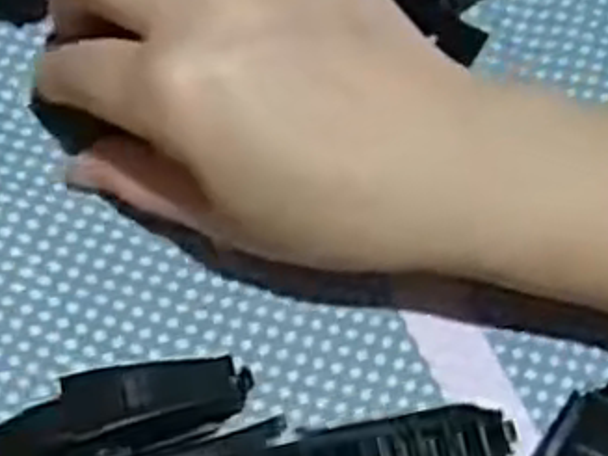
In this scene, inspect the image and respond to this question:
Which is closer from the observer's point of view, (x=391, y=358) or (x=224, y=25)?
(x=224, y=25)

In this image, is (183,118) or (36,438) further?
(36,438)

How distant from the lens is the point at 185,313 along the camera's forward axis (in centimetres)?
33.0

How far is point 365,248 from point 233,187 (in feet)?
0.114

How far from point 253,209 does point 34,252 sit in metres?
0.083

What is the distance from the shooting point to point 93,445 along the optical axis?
0.304 metres

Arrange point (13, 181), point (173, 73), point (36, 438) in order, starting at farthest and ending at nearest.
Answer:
1. point (13, 181)
2. point (36, 438)
3. point (173, 73)

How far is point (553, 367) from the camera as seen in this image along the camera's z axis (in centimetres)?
32.6

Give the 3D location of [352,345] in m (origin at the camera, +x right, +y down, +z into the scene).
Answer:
(0.013, 0.032, 0.326)

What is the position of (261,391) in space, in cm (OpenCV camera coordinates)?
(-1.2, 4.4, 32.1)

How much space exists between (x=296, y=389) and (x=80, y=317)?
0.063 meters

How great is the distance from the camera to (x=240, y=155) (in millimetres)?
277

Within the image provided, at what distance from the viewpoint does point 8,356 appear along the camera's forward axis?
1.072ft

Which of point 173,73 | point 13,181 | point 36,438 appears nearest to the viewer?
point 173,73

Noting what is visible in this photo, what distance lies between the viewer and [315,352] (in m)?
0.325

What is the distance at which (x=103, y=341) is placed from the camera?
32.7 centimetres

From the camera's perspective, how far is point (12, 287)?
0.333 meters

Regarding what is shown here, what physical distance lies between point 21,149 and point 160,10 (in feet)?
0.277

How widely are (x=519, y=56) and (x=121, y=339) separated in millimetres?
146

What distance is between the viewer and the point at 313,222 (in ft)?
0.925

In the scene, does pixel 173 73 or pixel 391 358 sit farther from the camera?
pixel 391 358

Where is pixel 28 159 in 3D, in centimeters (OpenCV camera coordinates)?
(-7.9, -2.0, 34.6)

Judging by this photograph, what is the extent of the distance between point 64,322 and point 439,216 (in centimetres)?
11.4
